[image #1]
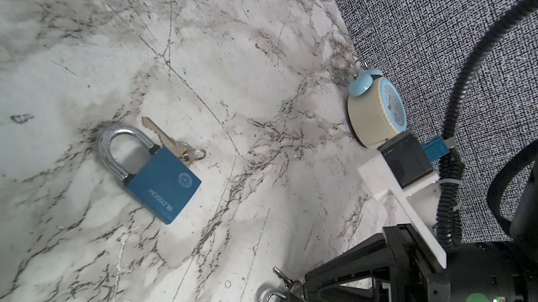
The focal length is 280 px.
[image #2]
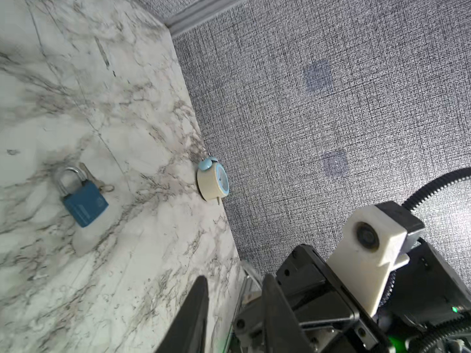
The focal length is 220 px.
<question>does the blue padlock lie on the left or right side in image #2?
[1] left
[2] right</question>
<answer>1</answer>
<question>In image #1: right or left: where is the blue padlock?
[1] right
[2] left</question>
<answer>2</answer>
